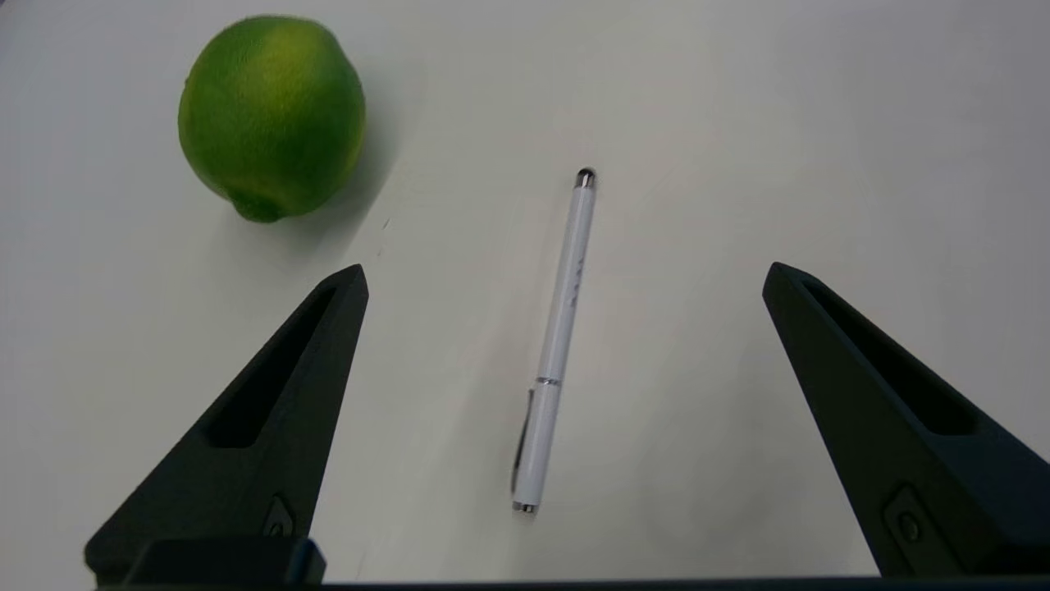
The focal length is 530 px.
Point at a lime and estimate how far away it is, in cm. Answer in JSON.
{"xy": [271, 105], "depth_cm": 18.7}
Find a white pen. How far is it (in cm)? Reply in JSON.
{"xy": [537, 432], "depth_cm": 20.1}
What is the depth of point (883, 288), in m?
0.206
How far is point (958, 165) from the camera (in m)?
0.218
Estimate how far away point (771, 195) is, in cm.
22.2
